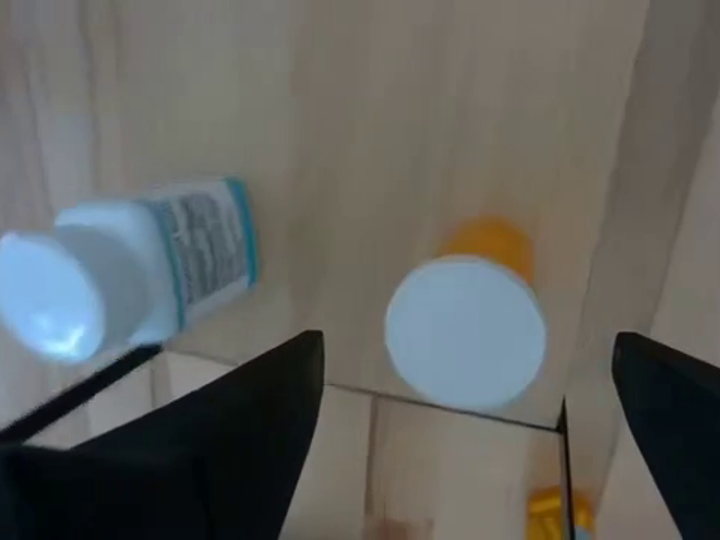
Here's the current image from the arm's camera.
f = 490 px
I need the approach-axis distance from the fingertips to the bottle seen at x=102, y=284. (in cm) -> 3.5 centimeters.
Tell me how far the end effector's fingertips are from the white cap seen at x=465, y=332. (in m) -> 0.035 meters.
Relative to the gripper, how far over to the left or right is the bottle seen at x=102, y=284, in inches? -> 4.2 inches left.
